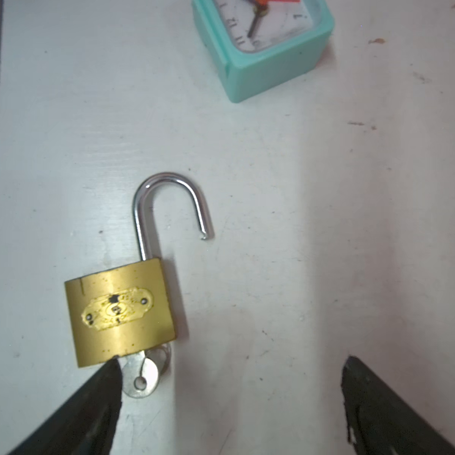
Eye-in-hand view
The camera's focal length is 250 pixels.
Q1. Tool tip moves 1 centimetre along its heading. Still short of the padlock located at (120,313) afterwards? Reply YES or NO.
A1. YES

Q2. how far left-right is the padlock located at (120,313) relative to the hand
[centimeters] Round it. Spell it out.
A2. Left five centimetres

